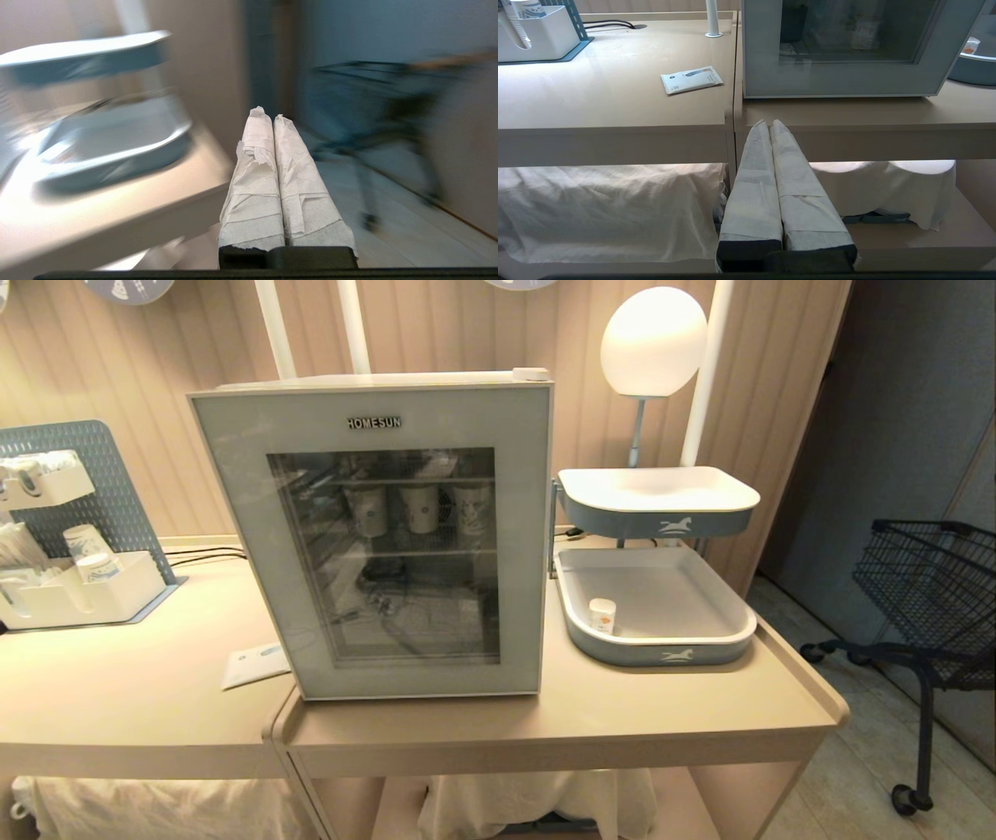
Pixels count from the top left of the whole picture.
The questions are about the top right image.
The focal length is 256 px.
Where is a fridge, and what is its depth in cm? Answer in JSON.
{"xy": [840, 82], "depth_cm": 47.3}
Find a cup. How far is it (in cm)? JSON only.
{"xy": [863, 31], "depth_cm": 41.6}
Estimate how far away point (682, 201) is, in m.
0.740
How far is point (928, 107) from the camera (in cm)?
49.2
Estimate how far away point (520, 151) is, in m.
0.475
